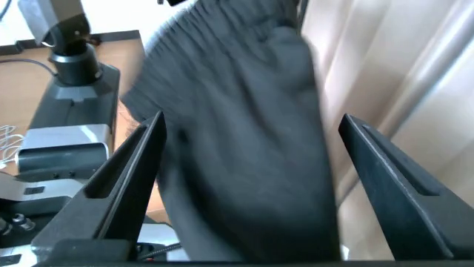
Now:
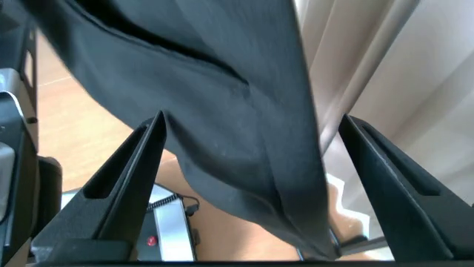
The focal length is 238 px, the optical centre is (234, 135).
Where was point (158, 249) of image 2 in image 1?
out of view
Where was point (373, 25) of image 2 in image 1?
[381, 112]
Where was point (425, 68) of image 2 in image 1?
[425, 156]
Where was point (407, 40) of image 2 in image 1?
[410, 132]
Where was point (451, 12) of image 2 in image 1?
[443, 118]
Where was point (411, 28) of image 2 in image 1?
[413, 124]
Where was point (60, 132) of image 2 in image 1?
hidden
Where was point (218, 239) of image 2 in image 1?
out of view
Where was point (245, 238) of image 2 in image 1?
out of view
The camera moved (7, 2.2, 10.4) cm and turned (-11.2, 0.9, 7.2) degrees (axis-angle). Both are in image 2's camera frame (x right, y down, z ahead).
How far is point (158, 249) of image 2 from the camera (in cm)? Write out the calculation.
Match in image 1: out of view, so can't triangulate
Depth by eye ~ 81.1 cm
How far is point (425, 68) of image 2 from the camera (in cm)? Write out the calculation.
Match in image 1: (425, 156)
Lens distortion: too large to triangulate
Depth by eye ~ 54.0 cm
